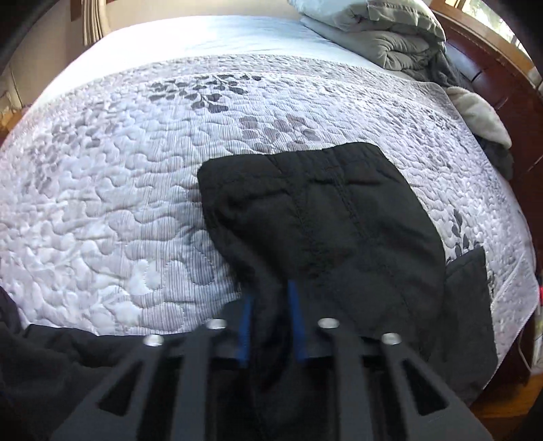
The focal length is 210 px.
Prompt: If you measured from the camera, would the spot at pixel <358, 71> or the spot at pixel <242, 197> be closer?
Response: The spot at pixel <242, 197>

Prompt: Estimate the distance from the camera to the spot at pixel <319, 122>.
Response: 0.208 meters

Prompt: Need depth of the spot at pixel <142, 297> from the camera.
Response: 0.105 meters

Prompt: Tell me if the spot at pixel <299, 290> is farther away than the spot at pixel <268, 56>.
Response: No

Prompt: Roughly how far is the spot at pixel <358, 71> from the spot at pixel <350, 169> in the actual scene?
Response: 0.445 meters

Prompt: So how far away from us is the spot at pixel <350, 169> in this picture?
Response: 0.149 meters

